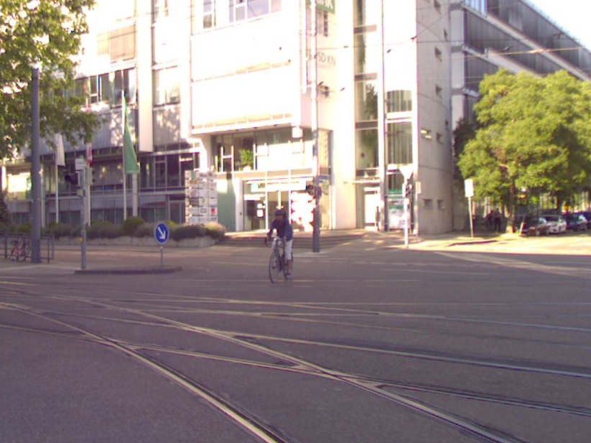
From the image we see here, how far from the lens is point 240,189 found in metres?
49.6

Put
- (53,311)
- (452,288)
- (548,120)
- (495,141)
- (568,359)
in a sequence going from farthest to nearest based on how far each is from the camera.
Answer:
1. (495,141)
2. (548,120)
3. (452,288)
4. (53,311)
5. (568,359)

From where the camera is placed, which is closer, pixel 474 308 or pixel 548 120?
pixel 474 308

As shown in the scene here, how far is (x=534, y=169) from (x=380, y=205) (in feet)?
40.5

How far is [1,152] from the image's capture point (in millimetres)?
23108

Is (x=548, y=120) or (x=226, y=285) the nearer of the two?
(x=226, y=285)

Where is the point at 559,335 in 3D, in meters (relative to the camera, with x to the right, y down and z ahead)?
(3.58, 1.54, 10.87)

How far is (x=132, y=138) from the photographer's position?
5240 cm

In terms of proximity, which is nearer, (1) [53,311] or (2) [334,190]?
(1) [53,311]

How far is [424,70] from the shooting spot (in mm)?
47623

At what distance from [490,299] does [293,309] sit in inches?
191

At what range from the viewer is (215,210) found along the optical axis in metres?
41.6

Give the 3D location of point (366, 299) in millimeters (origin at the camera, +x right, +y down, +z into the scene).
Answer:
(1482, 1663, 16302)

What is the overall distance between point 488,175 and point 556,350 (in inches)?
1622

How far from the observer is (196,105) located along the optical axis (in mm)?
48959

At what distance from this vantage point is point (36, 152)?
2410cm

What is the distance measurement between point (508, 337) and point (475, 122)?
45.4m

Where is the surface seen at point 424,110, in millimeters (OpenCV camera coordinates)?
(7893, -6820, 47387)

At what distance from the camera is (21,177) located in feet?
203

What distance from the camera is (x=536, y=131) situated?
46.1m

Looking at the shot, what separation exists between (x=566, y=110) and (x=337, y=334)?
43.0 meters

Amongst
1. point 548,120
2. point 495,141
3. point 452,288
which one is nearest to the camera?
point 452,288

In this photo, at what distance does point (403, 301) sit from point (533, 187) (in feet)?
115
